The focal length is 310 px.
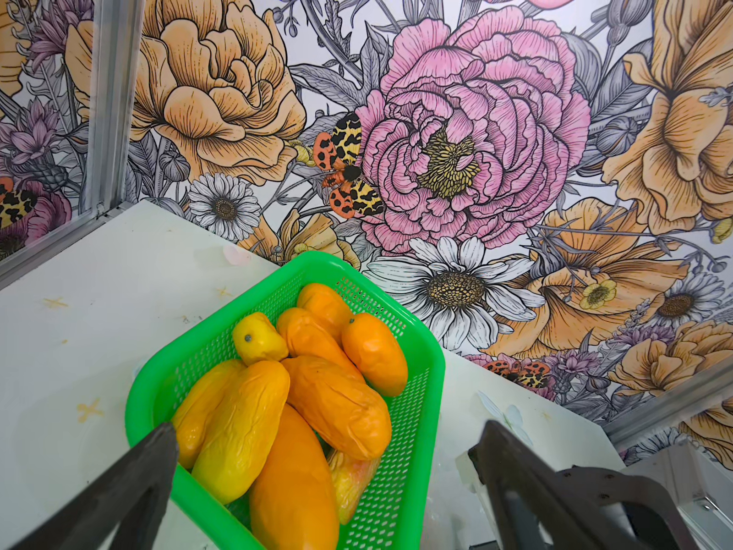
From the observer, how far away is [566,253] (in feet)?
1.876

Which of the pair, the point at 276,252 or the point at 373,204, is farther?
the point at 276,252

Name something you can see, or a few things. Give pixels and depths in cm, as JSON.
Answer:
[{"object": "green basket", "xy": [428, 395], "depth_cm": 40.9}, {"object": "back wall", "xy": [473, 143], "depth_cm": 46.9}]

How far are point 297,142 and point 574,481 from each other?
46.6 cm

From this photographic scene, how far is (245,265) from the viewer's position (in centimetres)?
52.2

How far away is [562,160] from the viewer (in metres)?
0.489

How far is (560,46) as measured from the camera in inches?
16.30

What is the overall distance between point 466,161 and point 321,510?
1.480 feet

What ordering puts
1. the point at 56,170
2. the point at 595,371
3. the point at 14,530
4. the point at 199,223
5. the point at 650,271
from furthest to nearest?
the point at 595,371 > the point at 650,271 > the point at 199,223 > the point at 56,170 > the point at 14,530

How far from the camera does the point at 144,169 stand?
0.460m

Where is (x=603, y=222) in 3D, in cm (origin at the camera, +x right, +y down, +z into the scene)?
(37.8, -8.0, 54.4)

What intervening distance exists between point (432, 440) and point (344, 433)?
105 mm

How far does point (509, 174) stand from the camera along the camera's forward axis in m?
0.496

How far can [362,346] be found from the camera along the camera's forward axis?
0.388m

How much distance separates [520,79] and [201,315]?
524mm

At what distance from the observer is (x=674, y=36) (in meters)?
0.416

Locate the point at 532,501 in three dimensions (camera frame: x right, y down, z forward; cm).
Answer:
(3.8, 5.0, 7.9)

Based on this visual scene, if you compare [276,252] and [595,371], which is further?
[595,371]
